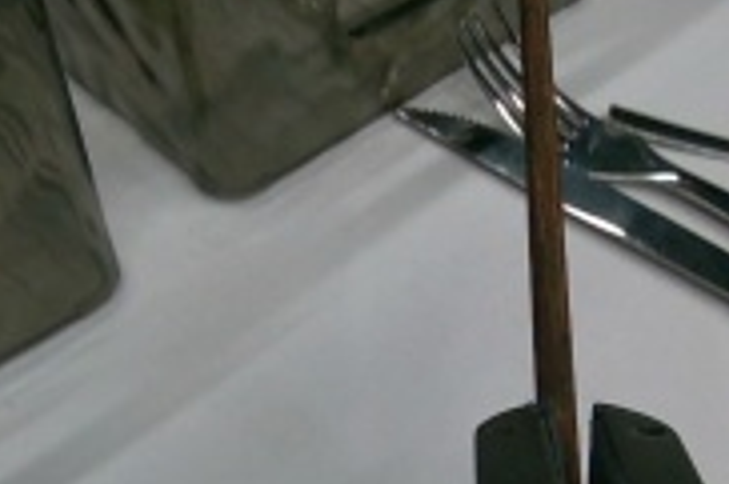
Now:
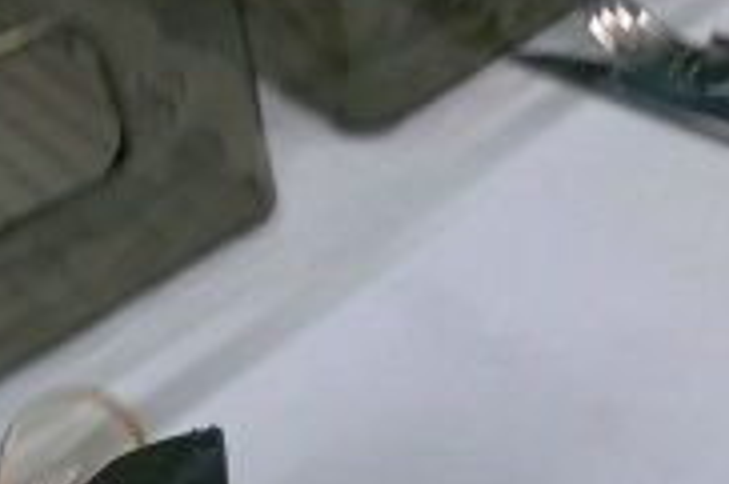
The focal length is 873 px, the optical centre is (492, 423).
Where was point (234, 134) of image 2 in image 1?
[65, 230]
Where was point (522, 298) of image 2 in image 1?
[373, 415]
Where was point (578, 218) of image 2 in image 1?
[444, 320]
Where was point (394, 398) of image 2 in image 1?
out of view
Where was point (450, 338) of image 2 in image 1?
[291, 459]
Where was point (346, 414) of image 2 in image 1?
out of view
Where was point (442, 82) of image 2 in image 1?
[318, 142]
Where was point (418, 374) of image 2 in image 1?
out of view
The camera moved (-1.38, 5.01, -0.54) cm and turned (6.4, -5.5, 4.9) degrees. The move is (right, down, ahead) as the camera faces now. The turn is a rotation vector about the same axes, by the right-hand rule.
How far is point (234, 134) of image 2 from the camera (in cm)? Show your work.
Same point in image 1: (65, 230)
Lens distortion: small
With the camera's turn undone = (65, 230) rotated by (-6.4, 5.5, -4.9) degrees = (160, 367)
Parallax in y = 367 − 134 = 233 px
Pixels from centre = 367 − 423 = -56 px
Depth = (focal length × move down − pixels from centre × move ahead) / parallax = (873 × 5.01 − (-56) × (-0.54)) / 233 = (4373.73 − 30.24) / 233 = 4343.49 / 233 = 18.6 cm
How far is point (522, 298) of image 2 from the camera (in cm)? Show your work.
Same point in image 1: (373, 415)
Lens distortion: small
With the camera's turn undone = (373, 415) rotated by (-6.4, 5.5, -4.9) degrees = (461, 519)
Parallax in y = 519 − 298 = 221 px
Pixels from centre = 519 − 423 = 96 px
Depth = (focal length × move down − pixels from centre × move ahead) / parallax = (873 × 5.01 − 96 × (-0.54)) / 221 = (4373.73 − (-51.84)) / 221 = 4425.57 / 221 = 20.0 cm
